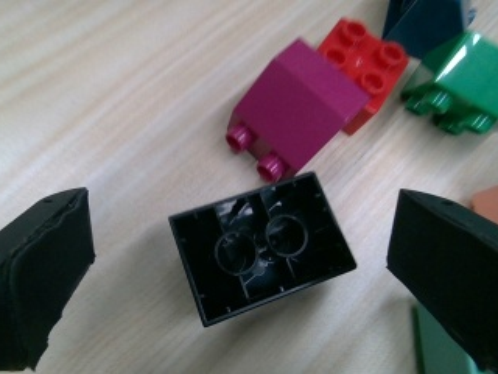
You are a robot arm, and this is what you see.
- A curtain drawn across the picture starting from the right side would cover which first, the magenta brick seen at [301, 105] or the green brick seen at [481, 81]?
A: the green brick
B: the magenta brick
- A
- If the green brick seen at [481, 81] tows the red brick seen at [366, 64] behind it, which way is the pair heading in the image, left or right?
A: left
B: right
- B
